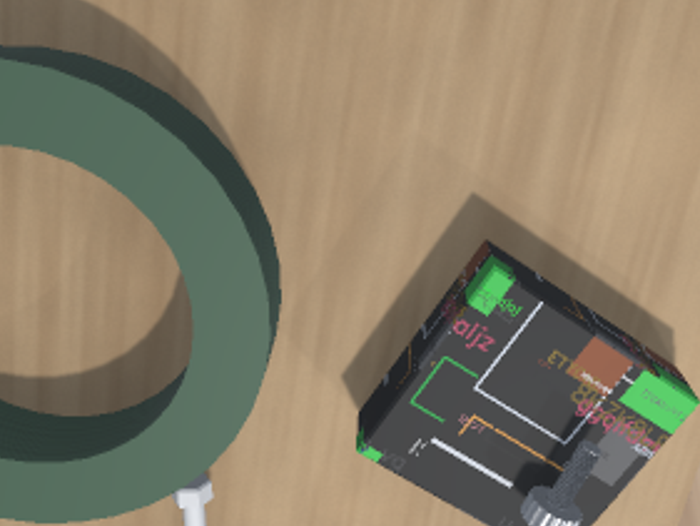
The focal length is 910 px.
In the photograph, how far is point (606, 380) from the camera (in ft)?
0.70

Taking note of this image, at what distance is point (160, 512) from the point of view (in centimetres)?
25.6

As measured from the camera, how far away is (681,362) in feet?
0.77

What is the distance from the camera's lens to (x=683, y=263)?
0.23 metres

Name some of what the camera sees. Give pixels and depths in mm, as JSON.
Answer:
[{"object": "bolt", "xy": [556, 499], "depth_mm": 214}, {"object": "box", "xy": [519, 400], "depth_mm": 216}]
